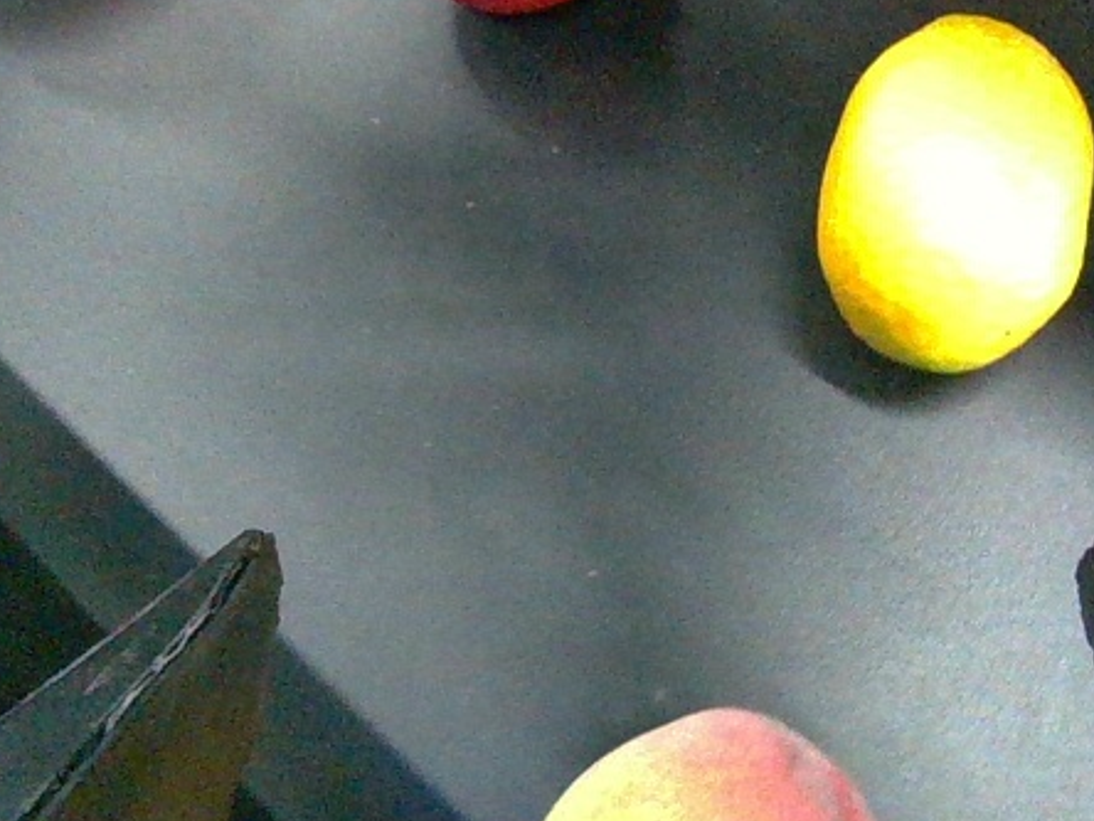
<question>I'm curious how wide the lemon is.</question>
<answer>52 mm</answer>
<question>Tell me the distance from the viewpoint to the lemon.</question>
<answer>191 mm</answer>
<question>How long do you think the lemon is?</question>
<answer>76 mm</answer>
